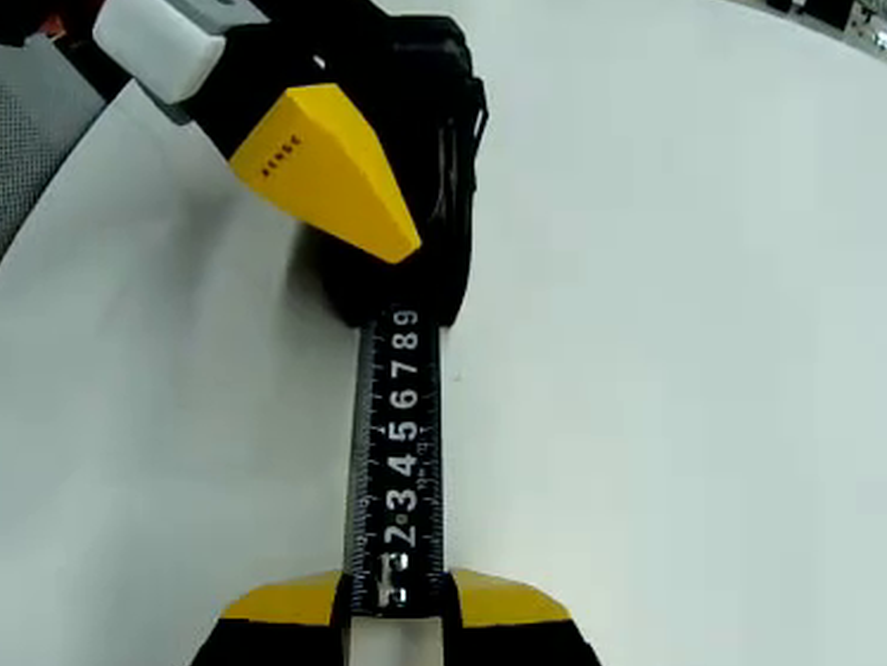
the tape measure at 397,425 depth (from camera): 5.6in
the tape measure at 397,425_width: 1.0in
